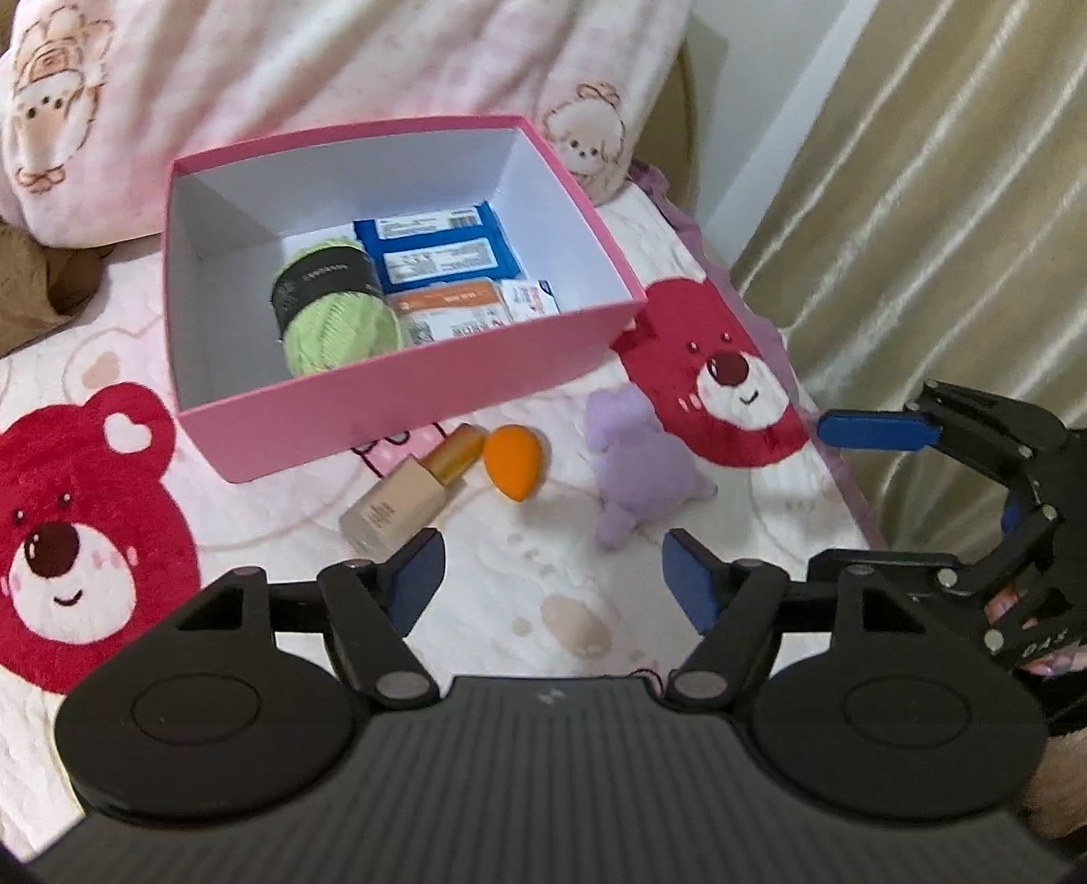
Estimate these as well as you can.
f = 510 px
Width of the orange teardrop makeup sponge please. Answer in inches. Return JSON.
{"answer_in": 1.7}
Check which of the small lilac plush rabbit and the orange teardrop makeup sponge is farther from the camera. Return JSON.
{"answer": "small lilac plush rabbit"}
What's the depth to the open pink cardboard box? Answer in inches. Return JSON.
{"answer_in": 12.5}
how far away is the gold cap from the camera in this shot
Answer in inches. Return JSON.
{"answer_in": 13.1}
